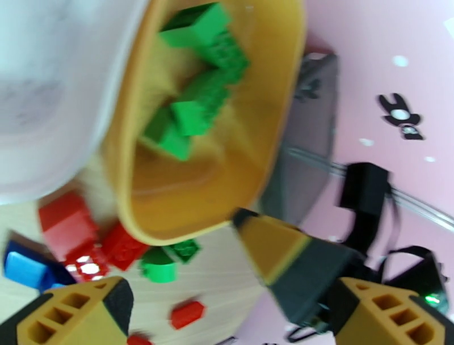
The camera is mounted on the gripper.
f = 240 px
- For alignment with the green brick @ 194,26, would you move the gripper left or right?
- Left.
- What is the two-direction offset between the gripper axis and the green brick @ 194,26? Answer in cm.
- Left by 2.5cm, up by 11.3cm.
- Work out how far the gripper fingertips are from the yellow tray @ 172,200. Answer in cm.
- 14.7cm.
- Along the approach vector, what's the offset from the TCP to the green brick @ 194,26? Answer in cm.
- 11.1cm.
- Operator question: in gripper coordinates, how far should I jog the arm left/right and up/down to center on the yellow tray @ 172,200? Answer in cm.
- Left by 5.5cm, down by 3.8cm.
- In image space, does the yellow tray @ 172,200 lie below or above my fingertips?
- Above.
